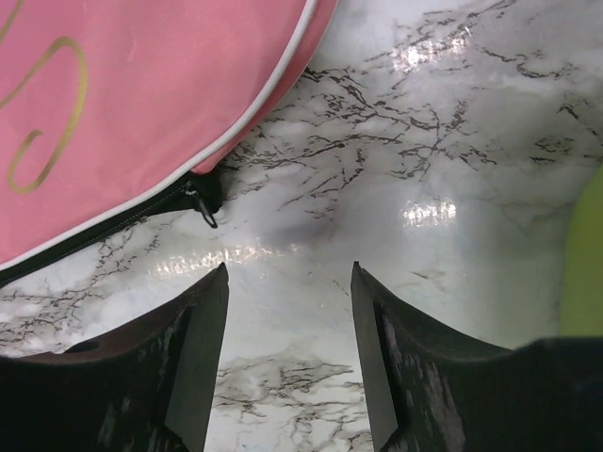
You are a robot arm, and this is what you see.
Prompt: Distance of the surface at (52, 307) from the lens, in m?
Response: 0.207 m

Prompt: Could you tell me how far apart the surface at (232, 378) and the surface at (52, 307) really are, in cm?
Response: 10.9 cm

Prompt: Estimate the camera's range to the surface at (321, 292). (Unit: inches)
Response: 7.1 in

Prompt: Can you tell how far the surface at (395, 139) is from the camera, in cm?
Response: 15.2 cm

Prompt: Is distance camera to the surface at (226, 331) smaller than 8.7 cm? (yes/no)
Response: no

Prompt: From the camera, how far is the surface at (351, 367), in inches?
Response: 7.7 in

